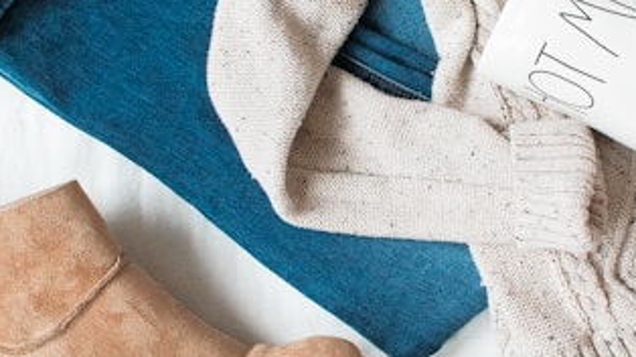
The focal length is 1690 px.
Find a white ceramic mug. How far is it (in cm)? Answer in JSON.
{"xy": [608, 33], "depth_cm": 89.9}
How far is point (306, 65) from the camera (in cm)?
98.4
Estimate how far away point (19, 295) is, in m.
0.997
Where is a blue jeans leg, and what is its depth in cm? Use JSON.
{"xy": [146, 84], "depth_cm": 103.4}
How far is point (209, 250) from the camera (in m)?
1.063
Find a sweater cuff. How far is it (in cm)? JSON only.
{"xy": [553, 185], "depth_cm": 95.7}
